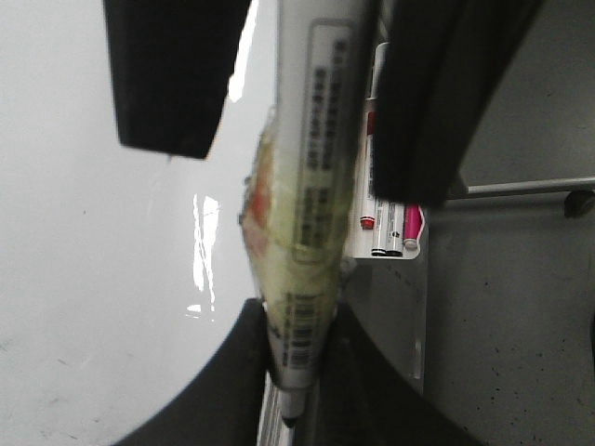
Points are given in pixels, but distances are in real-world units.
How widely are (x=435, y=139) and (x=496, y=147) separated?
1.242 meters

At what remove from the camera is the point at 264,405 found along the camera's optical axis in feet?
0.295

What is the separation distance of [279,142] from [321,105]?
0.035 ft

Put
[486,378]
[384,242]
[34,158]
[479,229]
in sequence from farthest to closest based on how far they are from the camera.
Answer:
[479,229] → [486,378] → [384,242] → [34,158]

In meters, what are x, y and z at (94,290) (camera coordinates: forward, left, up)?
(0.271, 0.119, -0.050)

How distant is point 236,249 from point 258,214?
225 mm

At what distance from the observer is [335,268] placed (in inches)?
3.42

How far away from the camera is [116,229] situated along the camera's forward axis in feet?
0.937

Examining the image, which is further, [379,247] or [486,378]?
[486,378]

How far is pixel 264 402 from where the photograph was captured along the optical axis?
90mm

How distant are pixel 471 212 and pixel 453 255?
0.122m

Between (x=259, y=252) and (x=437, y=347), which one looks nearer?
(x=259, y=252)

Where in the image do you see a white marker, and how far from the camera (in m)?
(312, 186), 0.074 m

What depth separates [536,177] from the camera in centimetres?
111.1

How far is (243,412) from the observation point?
68 mm

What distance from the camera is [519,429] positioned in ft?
2.994

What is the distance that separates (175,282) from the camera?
28.8 centimetres

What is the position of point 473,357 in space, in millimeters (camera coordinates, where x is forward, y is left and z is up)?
(1008, -383, -333)
